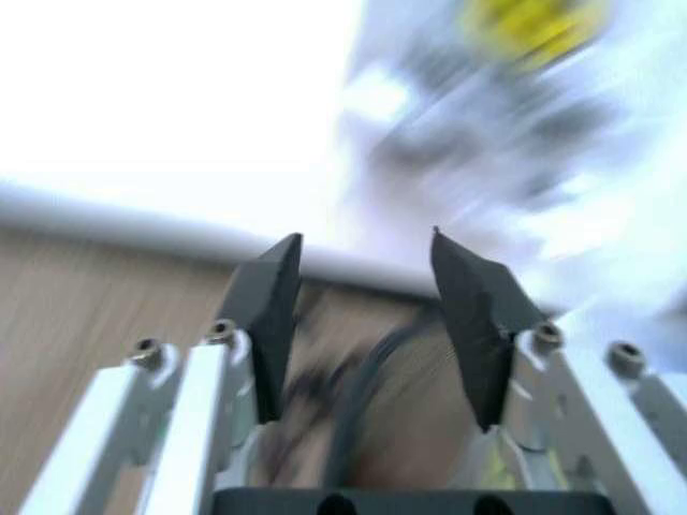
<question>So how far away from us is point (349, 53) in this picture? No need to be exact.</question>
<answer>That's 0.35m.</answer>
<question>Tell me the distance from the viewpoint to point (317, 133). No need to be exact.</question>
<answer>It's roughly 0.38m from the lens.</answer>
<question>What depth would a depth sensor at the camera report for point (433, 207)? No need to be exact.</question>
<answer>Somewhere near 0.42m.</answer>
<question>Please tell me the depth of point (300, 58) as seen from the camera. No need to be exact.</question>
<answer>It's 0.35m away.</answer>
<question>What's the depth of point (338, 52) in this frame? No need to be exact.</question>
<answer>0.35m from the camera.</answer>
<question>Estimate how far from the lens point (313, 151) is. No need to be exact.</question>
<answer>That's 0.39m.</answer>
